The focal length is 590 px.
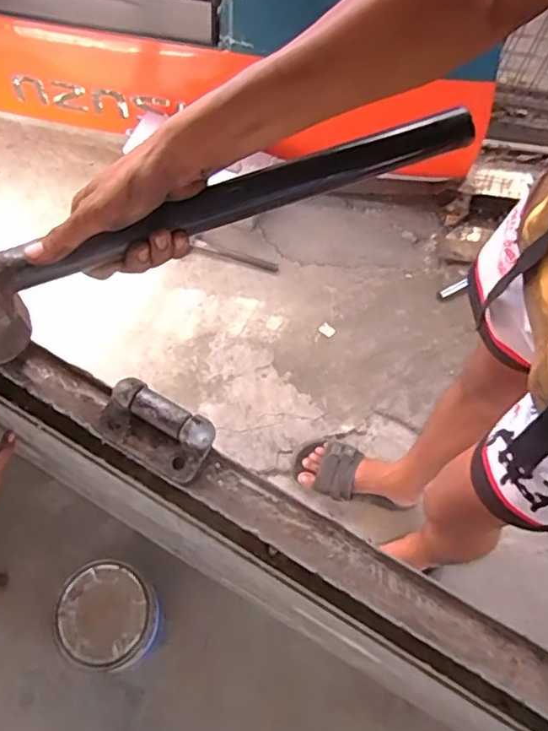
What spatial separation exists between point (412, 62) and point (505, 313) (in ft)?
1.261

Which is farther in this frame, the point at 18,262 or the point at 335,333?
the point at 335,333

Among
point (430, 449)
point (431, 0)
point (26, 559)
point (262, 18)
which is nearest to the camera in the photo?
point (431, 0)

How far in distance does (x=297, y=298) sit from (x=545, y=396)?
3.017 feet

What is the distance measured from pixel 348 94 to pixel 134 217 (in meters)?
0.174

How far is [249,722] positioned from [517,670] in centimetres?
83.4

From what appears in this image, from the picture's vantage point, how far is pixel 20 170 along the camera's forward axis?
5.026 ft

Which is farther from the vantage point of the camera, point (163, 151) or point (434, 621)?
point (434, 621)

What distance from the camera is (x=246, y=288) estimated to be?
1440mm

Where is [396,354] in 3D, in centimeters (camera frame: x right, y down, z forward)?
(28.2, -3.2, 138.8)

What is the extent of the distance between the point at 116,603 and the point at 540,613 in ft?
2.677

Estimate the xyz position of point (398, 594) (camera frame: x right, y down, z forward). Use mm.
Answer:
(86, 158, 436)

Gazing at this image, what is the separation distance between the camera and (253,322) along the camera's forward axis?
1412 mm

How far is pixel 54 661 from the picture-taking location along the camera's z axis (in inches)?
43.26

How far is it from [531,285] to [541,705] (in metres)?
0.365

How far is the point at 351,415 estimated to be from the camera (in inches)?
51.81

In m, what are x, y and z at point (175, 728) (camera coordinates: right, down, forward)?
(-0.175, 0.627, 1.078)

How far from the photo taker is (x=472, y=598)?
1230 millimetres

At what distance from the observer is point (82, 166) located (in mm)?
1574

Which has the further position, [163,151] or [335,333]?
[335,333]

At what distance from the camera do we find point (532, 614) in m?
1.226

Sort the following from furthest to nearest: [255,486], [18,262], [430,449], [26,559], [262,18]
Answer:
[262,18]
[26,559]
[430,449]
[255,486]
[18,262]

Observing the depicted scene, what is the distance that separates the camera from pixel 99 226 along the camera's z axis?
1.279ft
